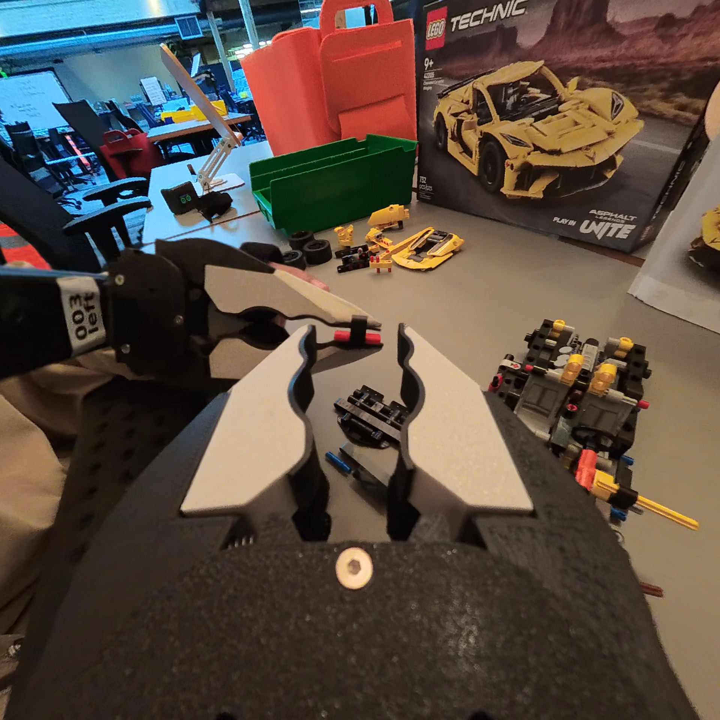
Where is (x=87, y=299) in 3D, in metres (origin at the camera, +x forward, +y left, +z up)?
(0.165, 0.149, 0.033)

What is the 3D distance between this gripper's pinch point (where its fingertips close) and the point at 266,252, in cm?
8.0

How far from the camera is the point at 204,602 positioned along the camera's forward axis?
4.6cm

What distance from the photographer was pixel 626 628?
4.6 cm

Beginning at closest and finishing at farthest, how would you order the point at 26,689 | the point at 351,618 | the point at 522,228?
the point at 351,618 < the point at 26,689 < the point at 522,228

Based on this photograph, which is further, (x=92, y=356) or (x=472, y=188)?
(x=472, y=188)

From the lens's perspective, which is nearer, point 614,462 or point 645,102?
point 614,462

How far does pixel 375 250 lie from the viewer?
471 mm

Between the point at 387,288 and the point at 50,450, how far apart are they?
1.209ft

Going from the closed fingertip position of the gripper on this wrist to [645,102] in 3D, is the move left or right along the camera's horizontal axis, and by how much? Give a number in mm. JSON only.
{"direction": "right", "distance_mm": 289}

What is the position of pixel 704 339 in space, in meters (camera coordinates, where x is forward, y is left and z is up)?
(0.264, -0.302, 0.018)

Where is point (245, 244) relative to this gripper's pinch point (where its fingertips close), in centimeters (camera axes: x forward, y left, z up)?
(3.2, 6.9, 5.5)

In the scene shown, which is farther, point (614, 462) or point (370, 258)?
point (370, 258)

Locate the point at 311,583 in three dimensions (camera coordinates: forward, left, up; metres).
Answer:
(0.048, 0.008, -0.035)

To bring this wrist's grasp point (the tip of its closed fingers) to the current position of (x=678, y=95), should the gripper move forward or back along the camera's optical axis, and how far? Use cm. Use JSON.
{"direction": "forward", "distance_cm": 13.4}

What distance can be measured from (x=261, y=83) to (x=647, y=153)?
85.4 centimetres

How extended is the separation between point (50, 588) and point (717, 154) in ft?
1.775

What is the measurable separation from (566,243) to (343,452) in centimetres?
41.9

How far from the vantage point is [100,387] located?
0.298 metres

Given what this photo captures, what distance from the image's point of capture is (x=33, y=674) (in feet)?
0.480

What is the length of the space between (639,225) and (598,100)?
5.72 inches

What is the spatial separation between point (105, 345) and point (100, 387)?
6.13 inches

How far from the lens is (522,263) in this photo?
15.59 inches

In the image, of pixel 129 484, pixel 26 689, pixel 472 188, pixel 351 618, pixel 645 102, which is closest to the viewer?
pixel 351 618

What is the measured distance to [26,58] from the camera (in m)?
3.979

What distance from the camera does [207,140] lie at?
8.470ft

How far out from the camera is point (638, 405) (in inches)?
7.36
